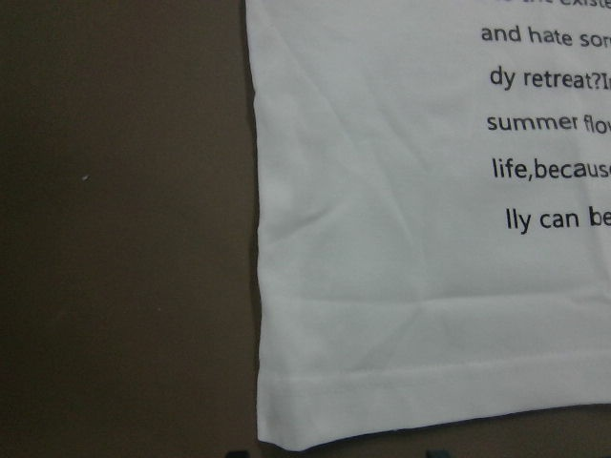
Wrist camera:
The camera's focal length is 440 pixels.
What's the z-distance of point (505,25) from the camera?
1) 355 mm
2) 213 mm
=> 2)
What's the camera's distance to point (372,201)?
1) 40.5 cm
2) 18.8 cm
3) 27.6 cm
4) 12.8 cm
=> 2)
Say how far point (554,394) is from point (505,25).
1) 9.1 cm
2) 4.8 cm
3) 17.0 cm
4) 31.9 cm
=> 3)
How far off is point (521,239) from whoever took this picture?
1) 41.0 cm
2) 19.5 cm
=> 2)
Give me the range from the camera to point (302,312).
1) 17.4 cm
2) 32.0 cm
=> 1)
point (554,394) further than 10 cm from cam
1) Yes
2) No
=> 1)
